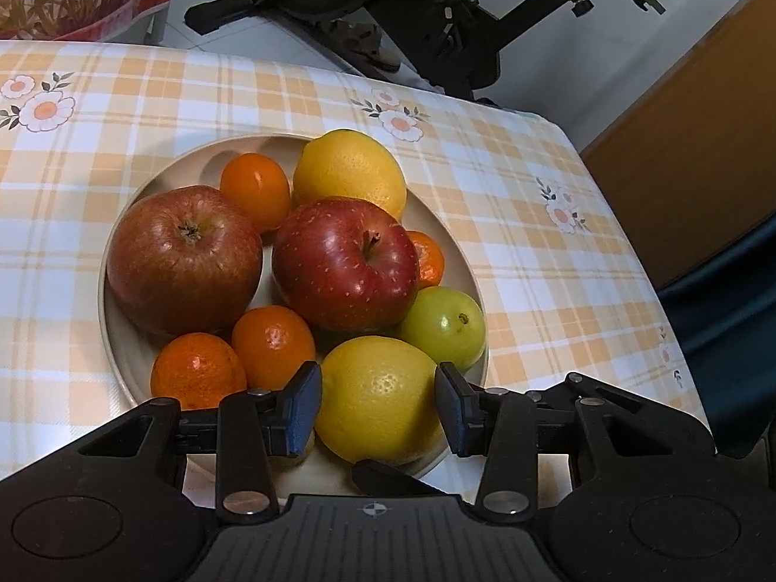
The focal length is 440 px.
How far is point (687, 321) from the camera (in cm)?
72.0
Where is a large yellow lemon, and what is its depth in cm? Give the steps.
Location: (344, 163)
Opposite edges: (298, 163), (404, 179)
Span in the image = √((404 - 298)² + (179 - 163)²) = 107 px
Real span ≈ 5.6 cm
Depth = focal length × real span / span in the image = 440 × 5.6 / 107 = 23.0 cm
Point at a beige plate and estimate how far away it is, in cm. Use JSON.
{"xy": [321, 472], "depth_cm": 17.7}
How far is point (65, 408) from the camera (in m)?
0.148
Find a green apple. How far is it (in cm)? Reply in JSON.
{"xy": [445, 325], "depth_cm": 20.5}
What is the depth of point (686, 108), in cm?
56.1
